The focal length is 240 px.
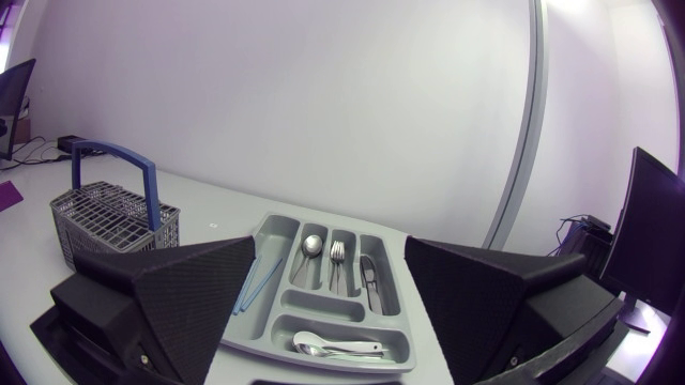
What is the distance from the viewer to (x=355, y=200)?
0.810 meters

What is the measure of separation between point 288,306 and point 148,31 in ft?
3.597

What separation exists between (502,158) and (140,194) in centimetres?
124.1

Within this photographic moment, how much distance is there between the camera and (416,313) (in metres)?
0.392

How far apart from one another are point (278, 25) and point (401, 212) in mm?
759

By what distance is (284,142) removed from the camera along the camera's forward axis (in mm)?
762

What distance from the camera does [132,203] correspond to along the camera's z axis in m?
0.289

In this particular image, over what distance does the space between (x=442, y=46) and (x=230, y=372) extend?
3.172ft

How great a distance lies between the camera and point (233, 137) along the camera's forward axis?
75.5cm

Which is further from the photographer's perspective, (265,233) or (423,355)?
(265,233)

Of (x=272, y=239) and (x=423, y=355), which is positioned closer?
(x=423, y=355)

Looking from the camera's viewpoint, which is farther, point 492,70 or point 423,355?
point 492,70

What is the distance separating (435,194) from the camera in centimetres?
80.6

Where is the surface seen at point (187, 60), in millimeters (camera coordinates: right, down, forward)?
(-517, -428, 681)

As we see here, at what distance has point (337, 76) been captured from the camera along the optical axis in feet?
2.325

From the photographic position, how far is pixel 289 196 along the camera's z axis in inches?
31.74

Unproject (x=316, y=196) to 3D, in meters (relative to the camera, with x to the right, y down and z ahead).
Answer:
(-0.054, 0.053, 0.806)

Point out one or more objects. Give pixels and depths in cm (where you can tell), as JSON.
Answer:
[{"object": "organizer", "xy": [273, 231], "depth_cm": 55.6}, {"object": "basket", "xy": [107, 218]}]
